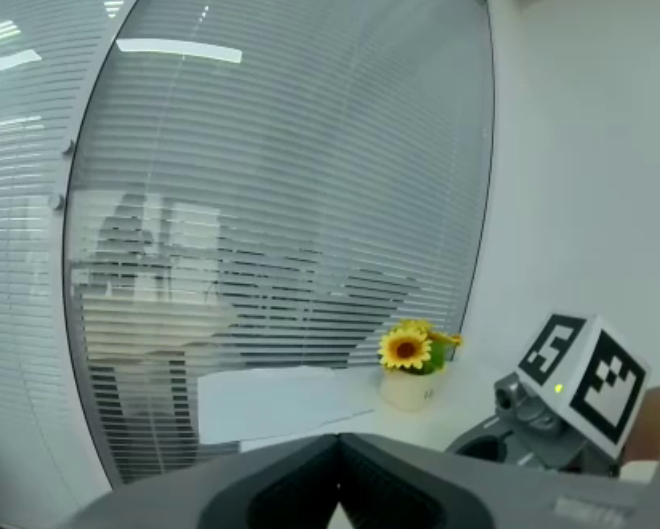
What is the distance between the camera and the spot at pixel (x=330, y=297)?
Roughly 543 millimeters from the viewpoint.
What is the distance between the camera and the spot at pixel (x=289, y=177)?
Roughly 487 millimeters from the viewpoint.
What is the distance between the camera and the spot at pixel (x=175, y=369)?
Roughly 415 millimeters from the viewpoint.
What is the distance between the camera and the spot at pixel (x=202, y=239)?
Roughly 429 millimeters from the viewpoint.
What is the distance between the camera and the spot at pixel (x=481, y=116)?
Roughly 701 millimeters from the viewpoint.
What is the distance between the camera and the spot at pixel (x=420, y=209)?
Roughly 625 millimeters from the viewpoint.
